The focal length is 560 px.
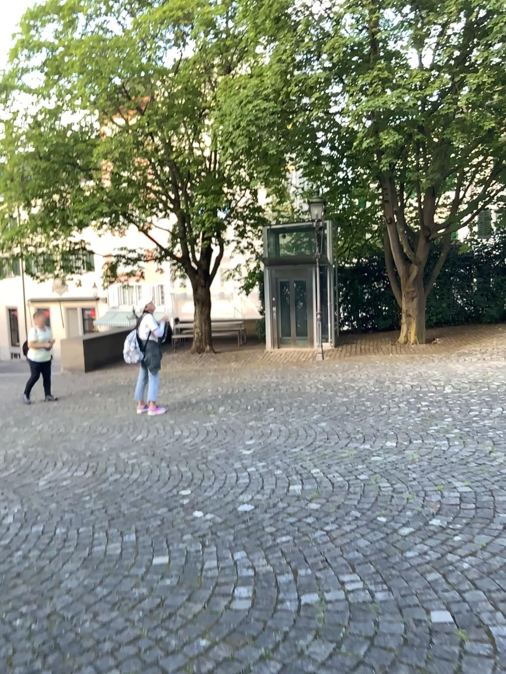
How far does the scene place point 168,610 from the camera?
8.15 feet

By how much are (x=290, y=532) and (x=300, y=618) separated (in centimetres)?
85

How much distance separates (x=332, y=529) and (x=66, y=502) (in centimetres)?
207

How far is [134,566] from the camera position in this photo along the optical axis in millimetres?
2959

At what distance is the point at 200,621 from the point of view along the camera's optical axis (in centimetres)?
237

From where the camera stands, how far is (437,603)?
2.33 metres

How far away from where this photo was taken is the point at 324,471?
4.20 m

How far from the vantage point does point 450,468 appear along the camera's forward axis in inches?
155

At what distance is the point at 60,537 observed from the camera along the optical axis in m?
3.49

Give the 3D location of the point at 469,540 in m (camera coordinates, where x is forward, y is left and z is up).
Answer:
(2.84, -1.09, -1.06)

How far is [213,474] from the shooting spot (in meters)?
4.44

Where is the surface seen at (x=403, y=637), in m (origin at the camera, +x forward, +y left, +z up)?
(2.12, -0.57, -1.16)

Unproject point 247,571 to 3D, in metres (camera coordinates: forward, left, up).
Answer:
(2.76, 0.02, -1.18)

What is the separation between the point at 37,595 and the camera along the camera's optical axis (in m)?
2.76
